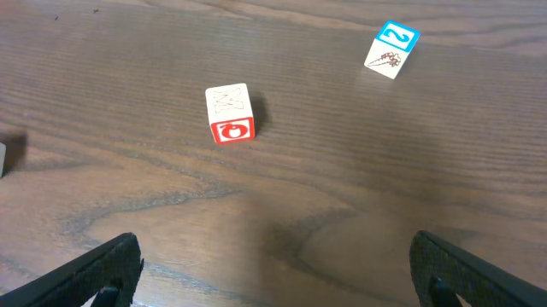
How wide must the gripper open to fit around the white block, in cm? 3.1 centimetres
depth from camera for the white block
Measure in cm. 18.8 centimetres
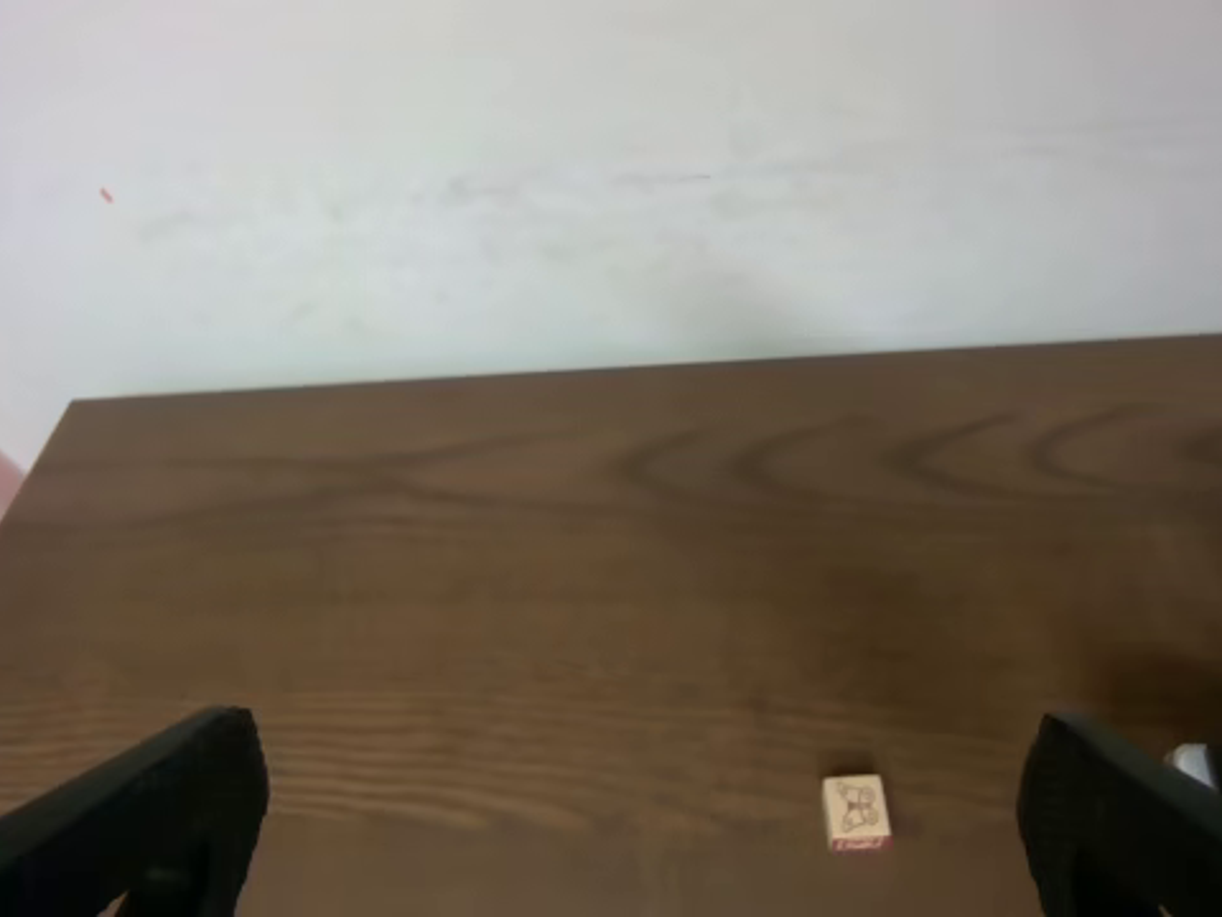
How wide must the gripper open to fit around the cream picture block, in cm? 3.2 centimetres
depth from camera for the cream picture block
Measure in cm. 42.8 centimetres
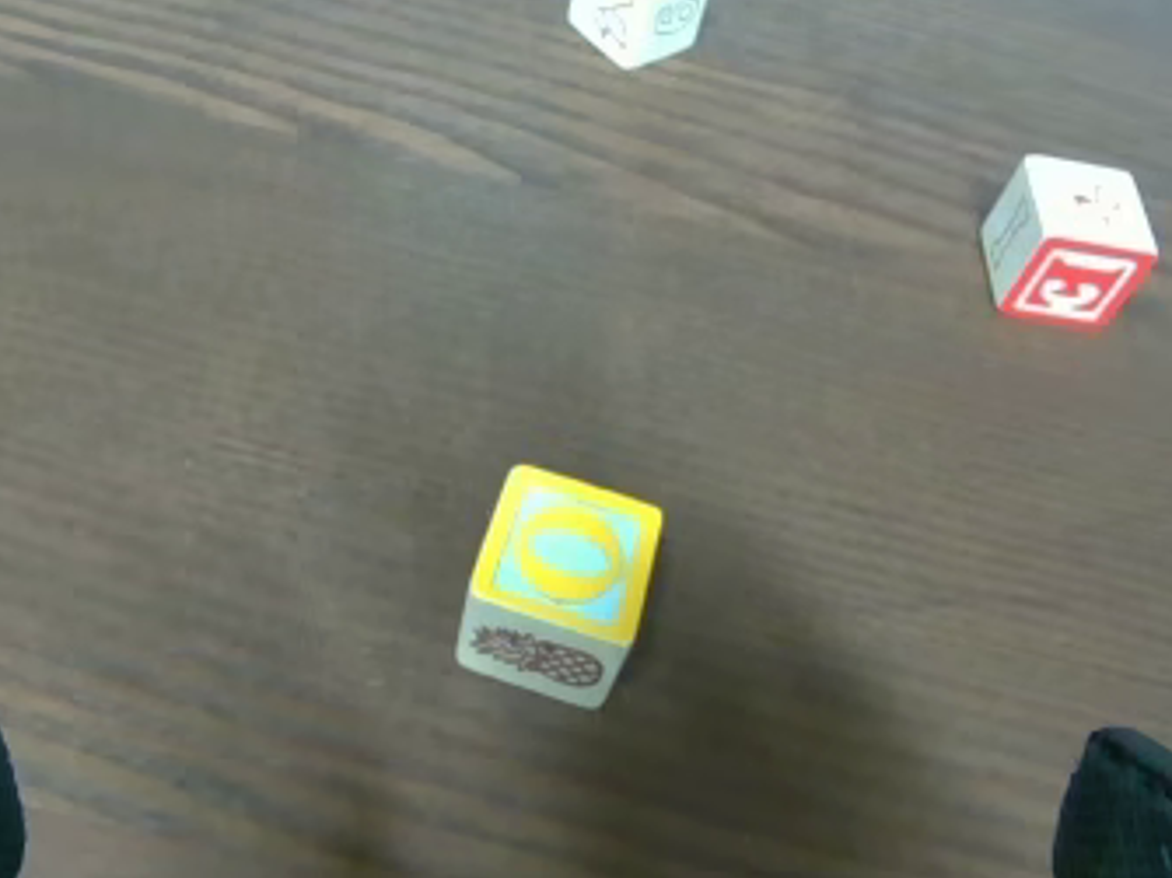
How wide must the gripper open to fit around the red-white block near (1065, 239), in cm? 4.5 centimetres
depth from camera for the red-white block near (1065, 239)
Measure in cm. 28.0 centimetres
